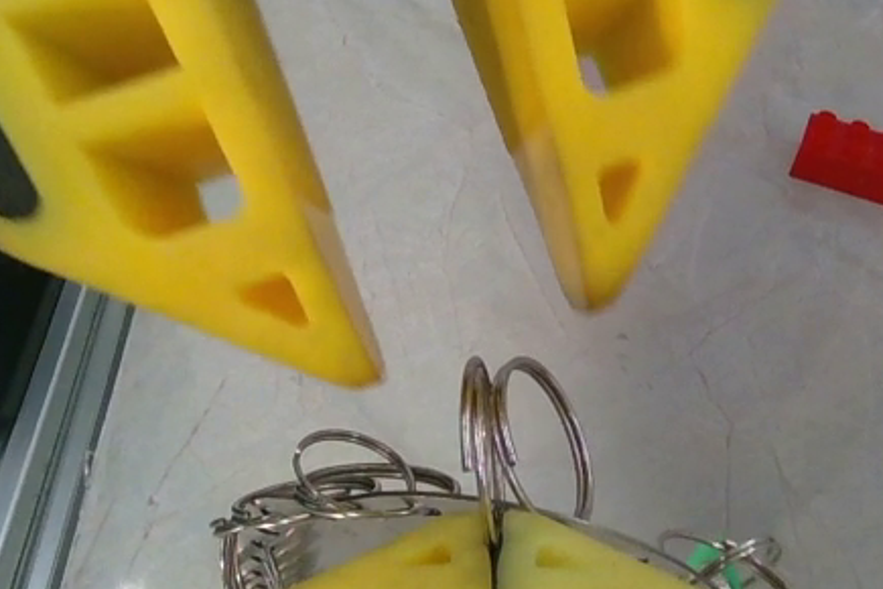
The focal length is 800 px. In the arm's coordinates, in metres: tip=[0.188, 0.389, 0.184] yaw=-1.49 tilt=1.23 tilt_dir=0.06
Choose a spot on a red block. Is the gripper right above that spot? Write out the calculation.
Red block: pixel (867, 159)
Spot straight below the gripper: below the image
Error right in the image ≈ 0.193 m
Error up in the image ≈ 0.261 m
Image right, in the arm's axes = (cos(yaw), sin(yaw)) = (cos(-1.49), sin(-1.49)) = (0.081, -0.997)
Image up, in the arm's axes = (-sin(yaw), cos(yaw)) = (0.997, 0.081)
Move = error right × image right + error up × image up = 0.193 × (0.081, -0.997) + 0.261 × (0.997, 0.081) = (0.276, -0.171) m
Goal = tip + move = (0.188, 0.389) + (0.276, -0.171) = (0.464, 0.218) m
Distance to move = √(0.276² + (-0.171)²) = 0.325 m
Lined up (within 0.02 m)? 0.325 ≥ 0.02, so no
